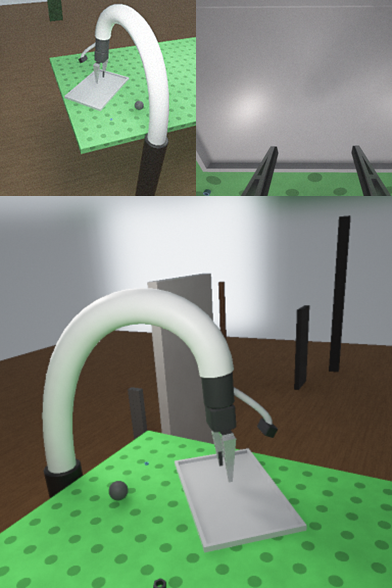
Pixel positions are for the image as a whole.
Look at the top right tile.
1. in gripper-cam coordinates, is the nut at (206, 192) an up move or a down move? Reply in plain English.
Down in the wrist-cam view.
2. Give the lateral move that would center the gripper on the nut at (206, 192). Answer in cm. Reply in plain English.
About 17.7 centimetres to the left.
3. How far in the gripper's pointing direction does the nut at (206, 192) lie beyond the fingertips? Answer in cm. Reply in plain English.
The nut at (206, 192) is 4.0 centimetres ahead.
